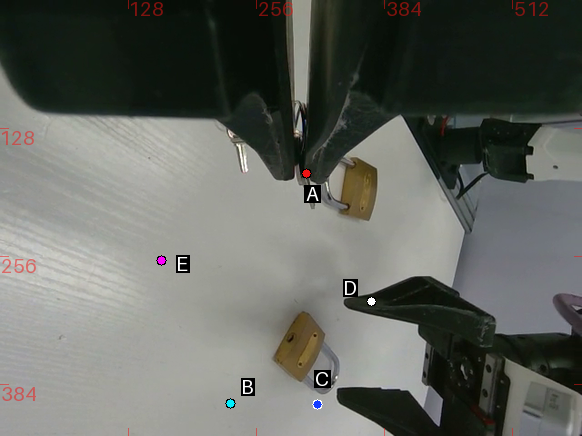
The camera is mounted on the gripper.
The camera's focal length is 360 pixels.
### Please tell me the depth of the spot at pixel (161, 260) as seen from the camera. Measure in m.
0.247

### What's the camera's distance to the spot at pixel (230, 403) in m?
0.308

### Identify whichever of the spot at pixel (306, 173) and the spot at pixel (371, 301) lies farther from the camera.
spot at pixel (371, 301)

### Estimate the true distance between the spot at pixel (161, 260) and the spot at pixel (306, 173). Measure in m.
0.160

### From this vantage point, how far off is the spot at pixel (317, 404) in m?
0.410

